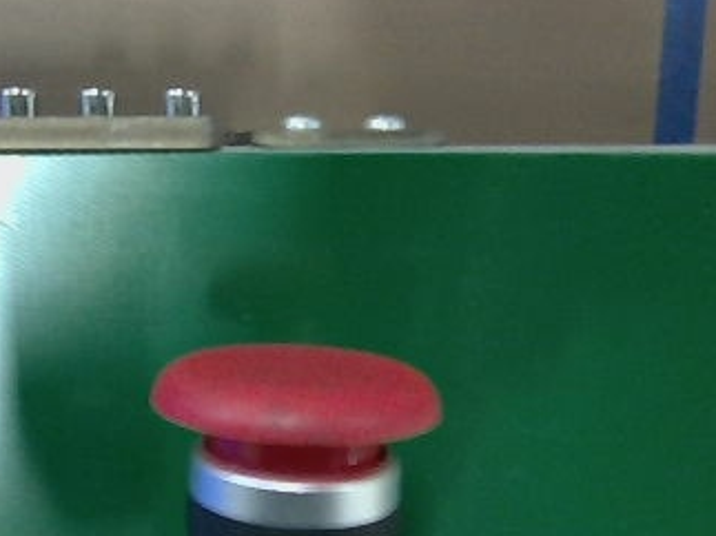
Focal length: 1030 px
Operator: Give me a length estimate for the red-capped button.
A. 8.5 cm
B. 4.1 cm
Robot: B.
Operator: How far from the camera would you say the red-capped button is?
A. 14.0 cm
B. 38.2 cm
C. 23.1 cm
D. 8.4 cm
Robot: A.
